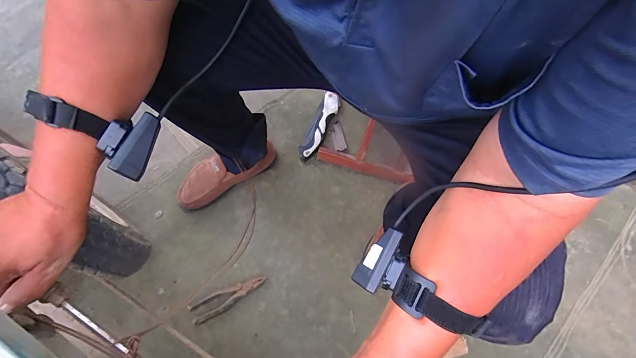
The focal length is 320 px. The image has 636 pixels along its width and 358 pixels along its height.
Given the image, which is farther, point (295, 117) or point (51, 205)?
point (295, 117)

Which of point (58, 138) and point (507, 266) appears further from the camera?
point (58, 138)

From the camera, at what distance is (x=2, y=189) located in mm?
346

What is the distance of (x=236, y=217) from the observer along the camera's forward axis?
0.757 m

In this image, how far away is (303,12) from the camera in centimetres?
24.0

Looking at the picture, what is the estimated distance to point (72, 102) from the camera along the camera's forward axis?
0.956 feet

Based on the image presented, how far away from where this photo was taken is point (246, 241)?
72.9 centimetres

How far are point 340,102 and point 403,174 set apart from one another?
10.51 inches

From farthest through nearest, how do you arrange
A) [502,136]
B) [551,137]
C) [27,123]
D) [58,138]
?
[27,123] → [58,138] → [502,136] → [551,137]

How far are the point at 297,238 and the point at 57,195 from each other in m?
0.493

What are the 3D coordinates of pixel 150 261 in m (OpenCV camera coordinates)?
(-0.373, 0.184, 0.703)

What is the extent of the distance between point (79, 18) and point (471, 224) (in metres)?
0.375

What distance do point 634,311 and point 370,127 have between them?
78.0 centimetres

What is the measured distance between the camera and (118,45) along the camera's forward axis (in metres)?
0.289

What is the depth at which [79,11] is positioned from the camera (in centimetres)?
26.5

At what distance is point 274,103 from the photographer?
88.5 cm

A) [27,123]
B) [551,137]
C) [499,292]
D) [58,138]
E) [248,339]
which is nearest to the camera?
[551,137]

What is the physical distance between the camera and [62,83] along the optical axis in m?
0.287

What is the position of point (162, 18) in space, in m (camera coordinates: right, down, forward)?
(-0.153, -0.158, 0.310)

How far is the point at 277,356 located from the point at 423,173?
0.488m

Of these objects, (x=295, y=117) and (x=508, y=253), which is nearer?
(x=508, y=253)

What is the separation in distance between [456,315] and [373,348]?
3.25 inches

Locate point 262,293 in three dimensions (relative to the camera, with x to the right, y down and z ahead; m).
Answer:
(-0.122, 0.250, 0.690)
